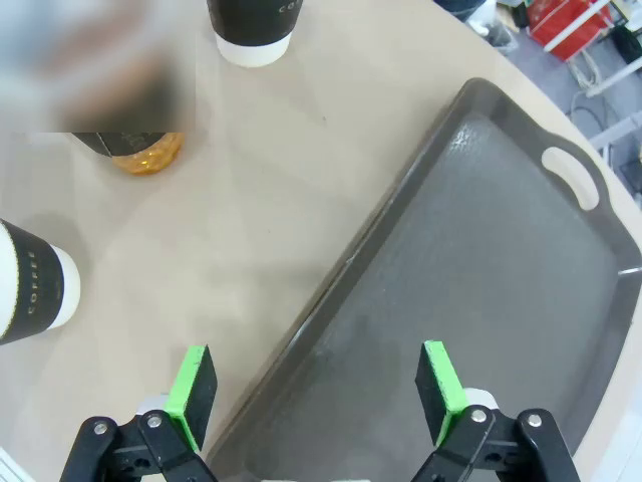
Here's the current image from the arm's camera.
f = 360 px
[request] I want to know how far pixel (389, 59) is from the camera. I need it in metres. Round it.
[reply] 0.29 m
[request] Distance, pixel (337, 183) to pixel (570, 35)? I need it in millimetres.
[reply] 2048 mm
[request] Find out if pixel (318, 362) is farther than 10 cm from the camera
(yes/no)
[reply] yes
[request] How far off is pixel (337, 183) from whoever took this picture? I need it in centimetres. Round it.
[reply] 26 cm
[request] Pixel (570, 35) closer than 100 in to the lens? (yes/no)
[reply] yes
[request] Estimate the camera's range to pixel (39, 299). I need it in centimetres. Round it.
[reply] 16 cm
